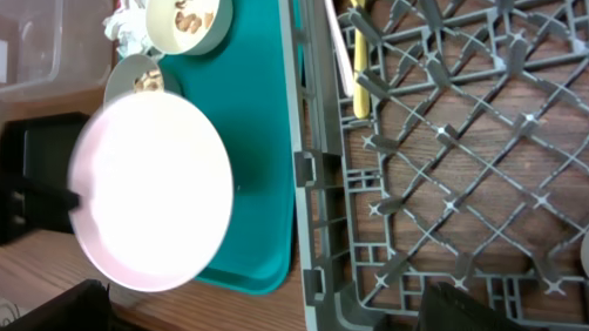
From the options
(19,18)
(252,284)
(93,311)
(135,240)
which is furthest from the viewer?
(19,18)

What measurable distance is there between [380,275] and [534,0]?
0.849ft

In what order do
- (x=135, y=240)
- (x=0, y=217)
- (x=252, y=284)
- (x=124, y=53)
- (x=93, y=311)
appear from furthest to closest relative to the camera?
1. (x=124, y=53)
2. (x=252, y=284)
3. (x=135, y=240)
4. (x=0, y=217)
5. (x=93, y=311)

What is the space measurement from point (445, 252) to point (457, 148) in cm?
9.3

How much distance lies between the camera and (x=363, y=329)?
0.328 m

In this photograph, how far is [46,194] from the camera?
336 millimetres

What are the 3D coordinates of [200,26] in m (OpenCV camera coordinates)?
(-0.121, -0.178, 0.475)

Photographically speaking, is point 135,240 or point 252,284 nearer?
point 135,240

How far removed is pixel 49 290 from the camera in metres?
0.640

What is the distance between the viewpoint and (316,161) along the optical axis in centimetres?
33.3

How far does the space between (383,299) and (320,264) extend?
0.090 metres

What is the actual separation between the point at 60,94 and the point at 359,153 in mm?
535

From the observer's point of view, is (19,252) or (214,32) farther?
(19,252)

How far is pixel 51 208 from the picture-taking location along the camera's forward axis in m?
0.338

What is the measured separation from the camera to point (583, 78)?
30.8cm

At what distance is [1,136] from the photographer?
664 mm

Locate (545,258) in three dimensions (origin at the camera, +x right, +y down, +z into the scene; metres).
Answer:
(0.194, 0.073, 0.311)

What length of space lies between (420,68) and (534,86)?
0.091 m

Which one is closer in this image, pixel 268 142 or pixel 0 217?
pixel 0 217

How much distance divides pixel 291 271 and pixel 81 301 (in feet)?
1.175

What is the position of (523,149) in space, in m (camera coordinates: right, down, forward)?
(0.188, -0.013, 0.327)

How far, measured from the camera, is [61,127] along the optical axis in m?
0.631

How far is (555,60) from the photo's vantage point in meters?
0.311
